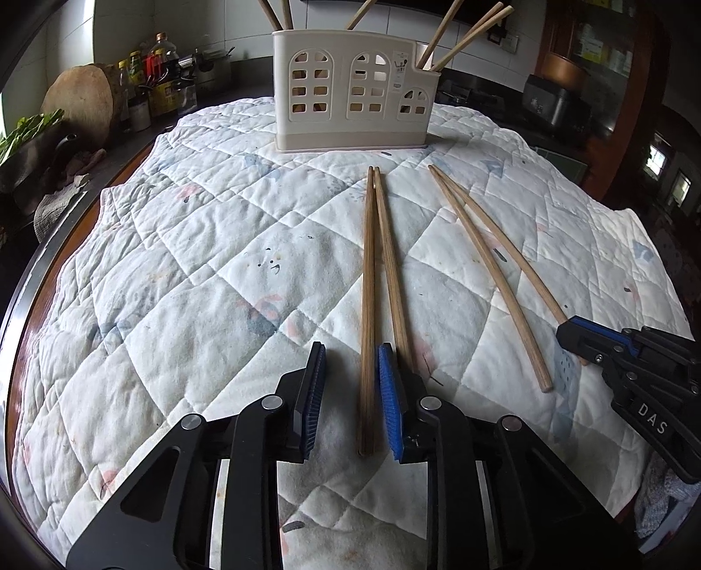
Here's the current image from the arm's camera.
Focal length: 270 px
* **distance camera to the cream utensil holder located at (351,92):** 0.233 m
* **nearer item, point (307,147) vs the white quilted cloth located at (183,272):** the white quilted cloth located at (183,272)
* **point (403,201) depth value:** 0.216 m
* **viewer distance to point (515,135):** 0.446 m
